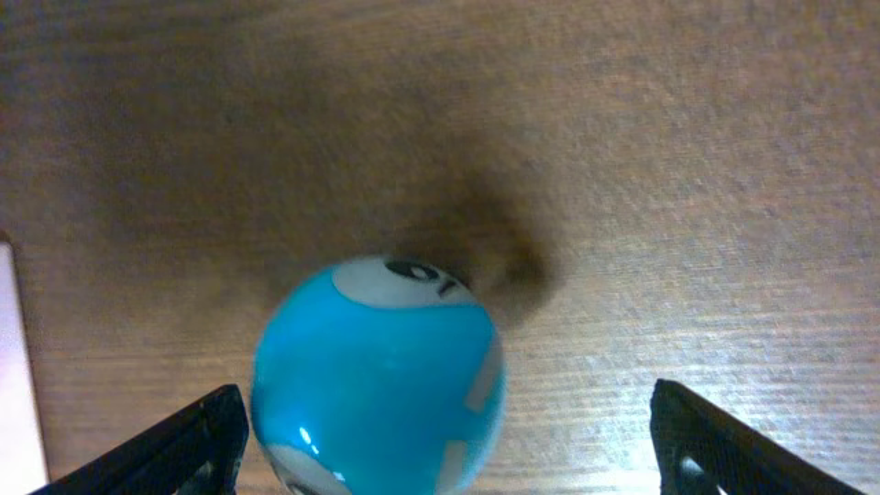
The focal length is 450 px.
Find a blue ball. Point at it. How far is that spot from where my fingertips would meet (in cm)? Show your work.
Where the fingertips would meet: at (435, 409), depth ~ 9.5 cm
Blue ball: at (377, 399), depth ~ 8.6 cm
Ahead = object depth - fingertip depth = 8.6 - 9.5 = -0.9 cm
Right of the fingertips ~ -1.1 cm
Down from the fingertips ~ -0.5 cm
Distance = sqrt(ahead**2 + right**2 + down**2) = sqrt((-0.9)**2 + (-1.1)**2 + (-0.5)**2) = 1.5 cm
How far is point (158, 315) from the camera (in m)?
0.147
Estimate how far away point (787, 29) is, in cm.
12.0
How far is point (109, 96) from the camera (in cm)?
14.3
